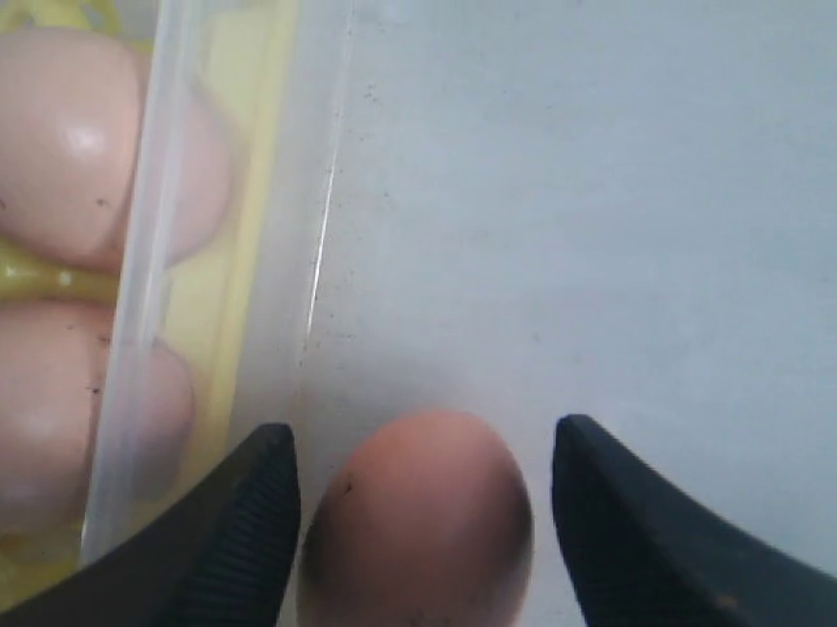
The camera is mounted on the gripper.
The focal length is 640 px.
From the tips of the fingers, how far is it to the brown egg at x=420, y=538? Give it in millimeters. Measured from the fingertips, the brown egg at x=420, y=538 is 27 millimeters away.
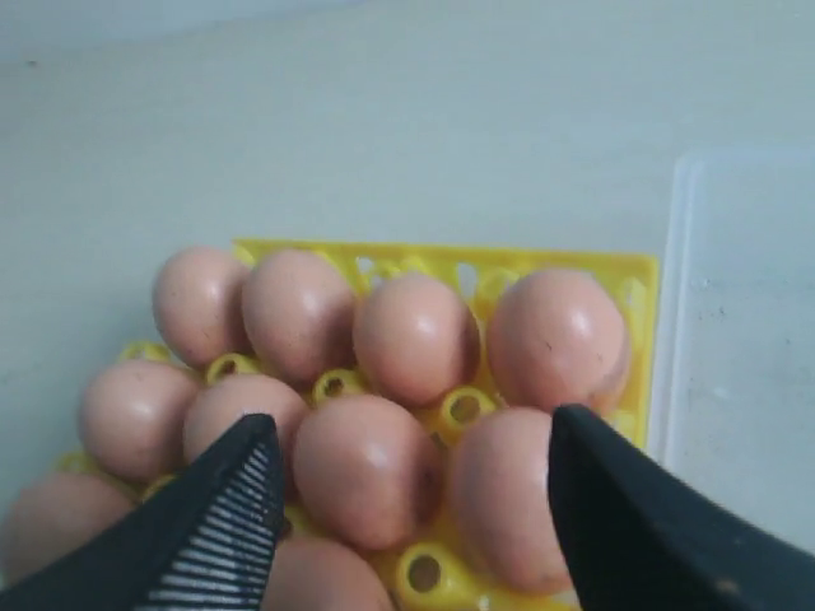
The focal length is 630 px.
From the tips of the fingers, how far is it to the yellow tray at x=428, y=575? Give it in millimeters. Measured from the fingertips, the yellow tray at x=428, y=575 is 64 millimeters away.
